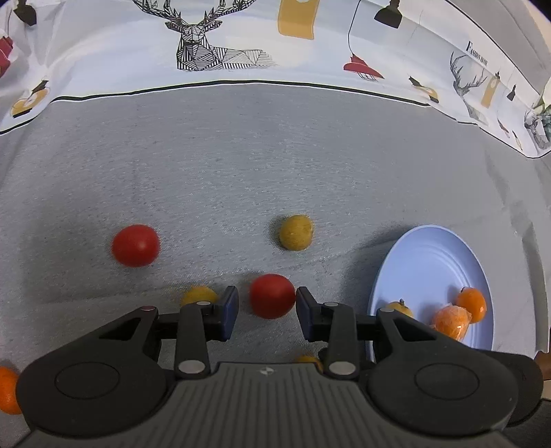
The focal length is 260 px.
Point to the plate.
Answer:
(424, 262)

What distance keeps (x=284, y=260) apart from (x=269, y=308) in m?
0.058

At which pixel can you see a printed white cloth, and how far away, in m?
(241, 41), 0.283 m

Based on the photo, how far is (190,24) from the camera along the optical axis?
0.262 m

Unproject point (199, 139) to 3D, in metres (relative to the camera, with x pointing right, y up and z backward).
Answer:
(-0.063, 0.083, -0.216)

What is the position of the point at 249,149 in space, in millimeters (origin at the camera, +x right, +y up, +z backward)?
(-18, 75, -226)

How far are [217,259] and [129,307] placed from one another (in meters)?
0.075

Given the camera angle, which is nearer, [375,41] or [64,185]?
[64,185]

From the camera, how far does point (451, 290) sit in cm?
22.5

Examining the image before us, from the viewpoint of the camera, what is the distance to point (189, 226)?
0.189 meters

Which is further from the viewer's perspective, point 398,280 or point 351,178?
point 351,178

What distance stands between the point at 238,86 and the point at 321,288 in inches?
8.89

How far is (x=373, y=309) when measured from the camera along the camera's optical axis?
0.561 ft

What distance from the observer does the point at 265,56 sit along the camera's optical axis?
0.284 metres

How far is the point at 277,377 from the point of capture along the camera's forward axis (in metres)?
0.058

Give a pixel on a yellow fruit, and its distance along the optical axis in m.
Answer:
[296, 232], 0.191 m

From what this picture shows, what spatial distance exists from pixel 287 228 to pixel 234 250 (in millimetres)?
43

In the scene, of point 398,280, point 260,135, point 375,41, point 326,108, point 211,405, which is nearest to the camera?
point 211,405

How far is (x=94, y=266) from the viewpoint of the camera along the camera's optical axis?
156mm

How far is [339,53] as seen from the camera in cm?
32.8

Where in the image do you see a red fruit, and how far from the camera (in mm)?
(272, 295), 148 mm
